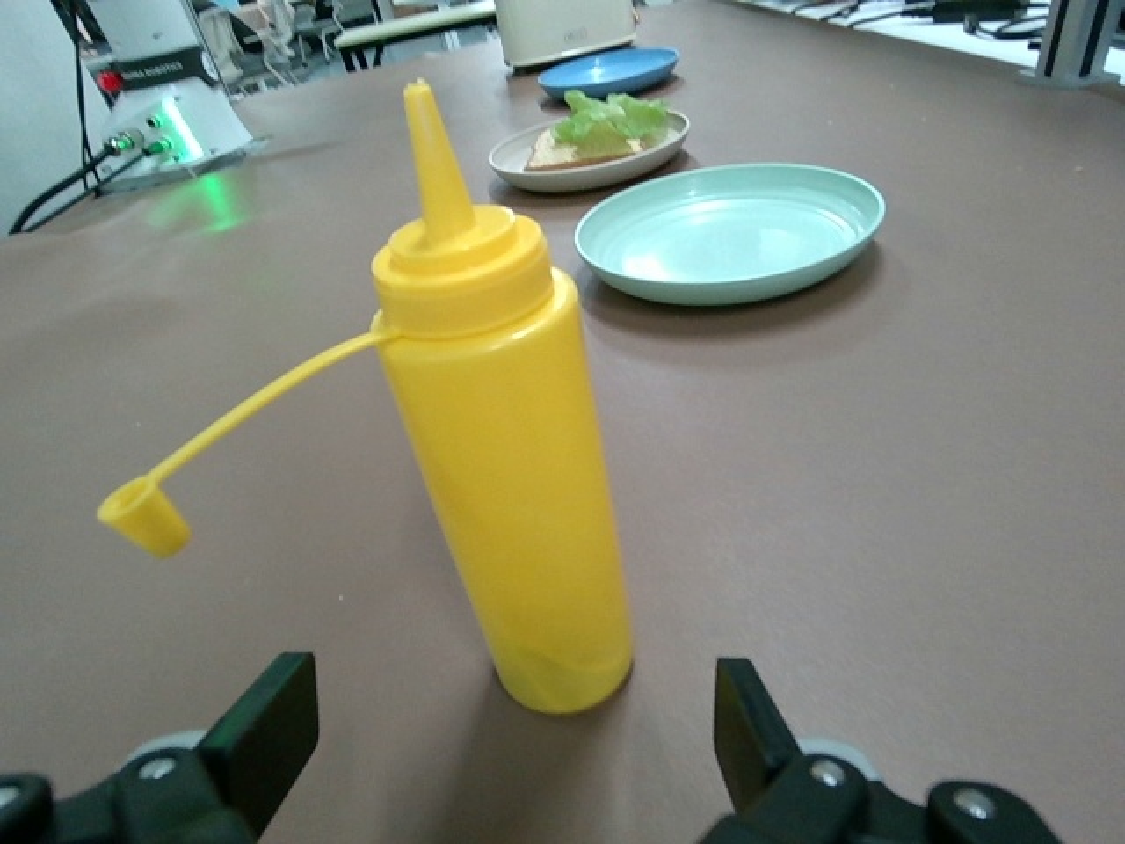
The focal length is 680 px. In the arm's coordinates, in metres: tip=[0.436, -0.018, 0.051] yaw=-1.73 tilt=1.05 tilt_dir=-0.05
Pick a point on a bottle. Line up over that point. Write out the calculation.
Bottle: pixel (501, 477)
Where the gripper would land: (566, 782)
Gap right in the image ≈ 0.006 m (measured in the arm's xy plane; from this camera angle, the point appears left of the landing spot)
Gap up in the image ≈ 0.020 m
Image right, in the arm's axes = (cos(yaw), sin(yaw)) = (cos(-1.73), sin(-1.73)) = (-0.159, -0.987)
Image up, in the arm's axes = (-sin(yaw), cos(yaw)) = (0.987, -0.159)
Move = gap right × image right + gap up × image up = 0.006 × (-0.159, -0.987) + 0.020 × (0.987, -0.159) = (0.019, -0.009) m
Goal = tip + move = (0.436, -0.018) + (0.019, -0.009) = (0.455, -0.027) m
Distance to move = √(0.019² + (-0.009)²) = 0.021 m
Already lined up (within 0.02 m)? 0.021 ≥ 0.02, so no
